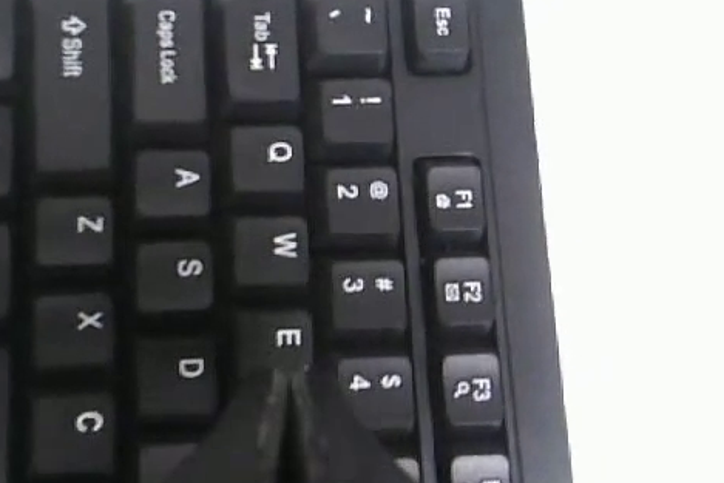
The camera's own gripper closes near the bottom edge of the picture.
**What's the approach-axis offset to the keyboard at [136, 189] from the fingertips? Reply in plain English.**
It's 1.7 inches.

**Estimate the sideways and vertical offset of the keyboard from the gripper's line of sight. Reply in plain English.**
Adjust 1.1 inches left and 1.3 inches up.

